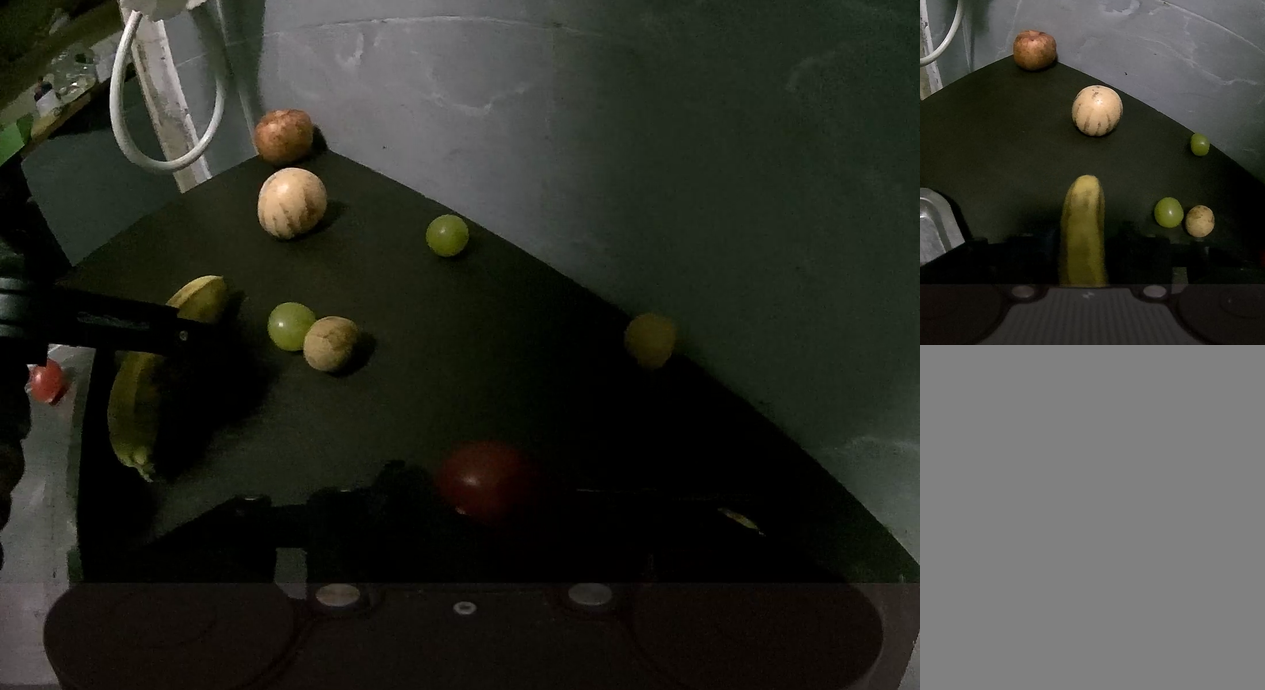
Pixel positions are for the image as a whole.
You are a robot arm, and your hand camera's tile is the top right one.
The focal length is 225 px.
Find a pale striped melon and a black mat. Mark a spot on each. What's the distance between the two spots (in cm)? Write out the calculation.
Pale striped melon: pixel (1097, 110), depth ≈ 20.6 cm
Black mat: pixel (981, 144), depth ≈ 20.8 cm
Difference across the image ≈ 12.1 cm
Depth difference = 20.8 - 20.6 = 0.2 cm
Distance = sqrt(difference across the image^2 + depth difference^2) = sqrt(12.1^2 + 0.2^2) = 12.1 cm
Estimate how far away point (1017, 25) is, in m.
0.323
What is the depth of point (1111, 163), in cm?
21.8
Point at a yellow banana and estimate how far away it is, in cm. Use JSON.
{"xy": [1083, 231], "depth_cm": 13.1}
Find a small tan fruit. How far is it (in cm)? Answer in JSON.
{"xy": [1199, 221], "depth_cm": 16.5}
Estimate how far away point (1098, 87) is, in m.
0.210
